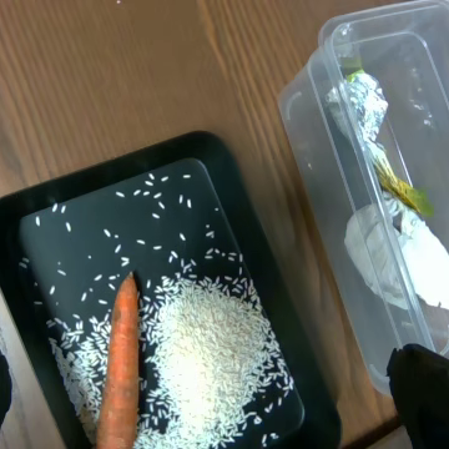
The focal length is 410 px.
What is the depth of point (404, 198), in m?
0.345
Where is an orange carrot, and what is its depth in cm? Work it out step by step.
Position in the image: (119, 362)
Opposite edges: (108, 360), (139, 363)
Size in the image = √((139 − 108)² + (363 − 360)²) = 31 px
Actual size ≈ 2.3 cm
Depth = focal length × actual size / size in the image = 410 × 2.3 / 31 = 30.4 cm
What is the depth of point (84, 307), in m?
0.306
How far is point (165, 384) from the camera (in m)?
0.314
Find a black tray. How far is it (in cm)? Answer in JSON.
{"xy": [0, 243], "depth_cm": 28.7}
